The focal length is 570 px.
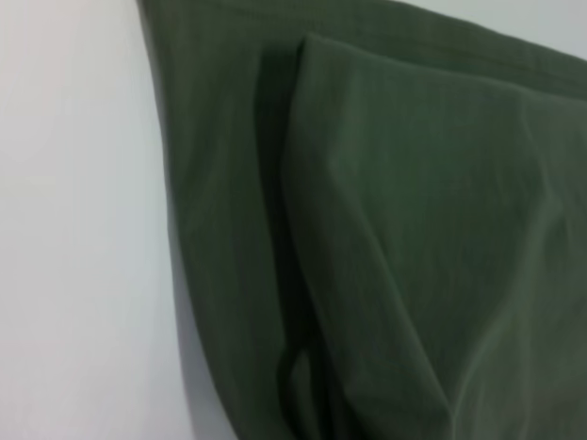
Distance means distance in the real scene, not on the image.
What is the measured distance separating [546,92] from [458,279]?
0.161 m

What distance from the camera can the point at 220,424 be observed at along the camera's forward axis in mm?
196

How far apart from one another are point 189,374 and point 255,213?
2.49 inches

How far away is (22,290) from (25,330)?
0.037ft

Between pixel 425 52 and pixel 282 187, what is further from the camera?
pixel 425 52

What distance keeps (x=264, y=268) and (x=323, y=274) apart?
23mm

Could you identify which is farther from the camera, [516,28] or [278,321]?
[516,28]

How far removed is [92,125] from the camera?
0.605 ft

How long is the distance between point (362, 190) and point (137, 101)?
0.099m

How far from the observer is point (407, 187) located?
0.262m

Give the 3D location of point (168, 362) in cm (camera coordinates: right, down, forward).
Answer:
(-4.1, 4.6, 18.7)

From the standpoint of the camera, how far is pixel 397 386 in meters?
0.216

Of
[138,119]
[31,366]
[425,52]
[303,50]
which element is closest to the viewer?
[31,366]

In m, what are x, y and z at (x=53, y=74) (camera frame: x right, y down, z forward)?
(-0.074, -0.045, 0.180)

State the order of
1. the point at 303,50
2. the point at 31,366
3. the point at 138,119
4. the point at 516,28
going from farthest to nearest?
1. the point at 516,28
2. the point at 303,50
3. the point at 138,119
4. the point at 31,366

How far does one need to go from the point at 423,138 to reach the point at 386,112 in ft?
0.083

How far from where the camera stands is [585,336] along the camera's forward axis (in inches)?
12.91

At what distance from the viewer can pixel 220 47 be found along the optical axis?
0.725 ft

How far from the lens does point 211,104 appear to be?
8.42 inches

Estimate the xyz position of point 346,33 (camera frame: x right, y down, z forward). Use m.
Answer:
(0.024, -0.085, 0.264)

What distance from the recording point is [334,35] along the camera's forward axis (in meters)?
0.259

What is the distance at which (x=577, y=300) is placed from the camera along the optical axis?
32.7 centimetres

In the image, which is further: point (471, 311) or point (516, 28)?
point (516, 28)
